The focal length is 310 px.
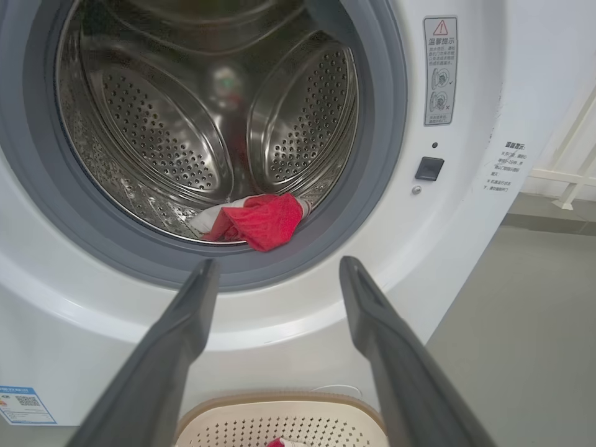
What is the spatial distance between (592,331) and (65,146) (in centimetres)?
118.1

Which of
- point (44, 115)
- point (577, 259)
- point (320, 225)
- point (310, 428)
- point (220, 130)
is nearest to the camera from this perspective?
point (44, 115)

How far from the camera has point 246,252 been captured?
357mm

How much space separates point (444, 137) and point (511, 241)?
1.109 meters

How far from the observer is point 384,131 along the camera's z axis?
258mm

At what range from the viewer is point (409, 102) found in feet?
0.824

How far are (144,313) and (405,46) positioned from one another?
35.7cm

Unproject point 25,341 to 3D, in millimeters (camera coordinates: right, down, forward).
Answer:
(-295, 128, 303)

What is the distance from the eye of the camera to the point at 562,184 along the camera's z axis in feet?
4.775

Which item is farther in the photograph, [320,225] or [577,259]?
[577,259]

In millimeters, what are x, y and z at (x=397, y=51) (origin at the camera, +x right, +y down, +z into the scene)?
(74, -127, 224)

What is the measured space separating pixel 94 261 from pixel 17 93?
15.8 cm

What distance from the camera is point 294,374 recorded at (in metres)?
0.406

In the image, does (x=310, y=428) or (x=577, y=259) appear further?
(x=577, y=259)

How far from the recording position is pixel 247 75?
0.523 m

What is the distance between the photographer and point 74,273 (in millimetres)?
286

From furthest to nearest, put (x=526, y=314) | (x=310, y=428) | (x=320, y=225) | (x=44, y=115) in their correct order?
1. (x=526, y=314)
2. (x=310, y=428)
3. (x=320, y=225)
4. (x=44, y=115)

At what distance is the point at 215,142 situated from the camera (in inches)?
23.12

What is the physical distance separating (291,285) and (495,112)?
0.250 m

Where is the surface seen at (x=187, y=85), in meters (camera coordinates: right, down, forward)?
(-0.196, -0.244, 0.520)

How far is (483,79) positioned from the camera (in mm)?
241

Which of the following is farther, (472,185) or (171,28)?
(171,28)

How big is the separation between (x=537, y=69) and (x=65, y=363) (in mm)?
544
